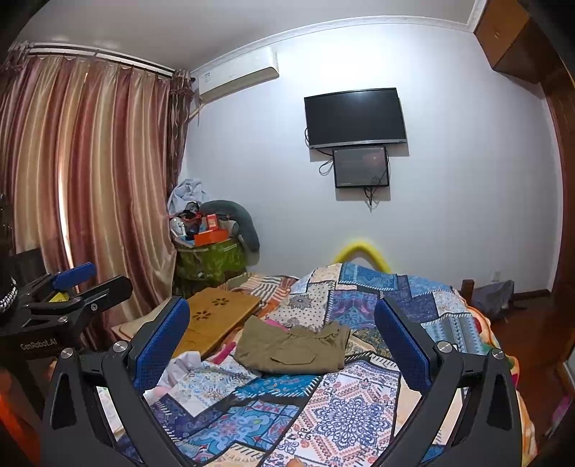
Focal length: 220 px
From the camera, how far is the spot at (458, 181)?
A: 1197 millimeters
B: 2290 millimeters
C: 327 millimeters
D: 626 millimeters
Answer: A
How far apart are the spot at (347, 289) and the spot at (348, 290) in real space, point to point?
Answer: 6 millimeters
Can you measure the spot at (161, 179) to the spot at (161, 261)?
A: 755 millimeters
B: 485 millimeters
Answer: A
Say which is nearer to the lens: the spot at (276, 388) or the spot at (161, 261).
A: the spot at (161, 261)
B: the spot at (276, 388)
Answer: B
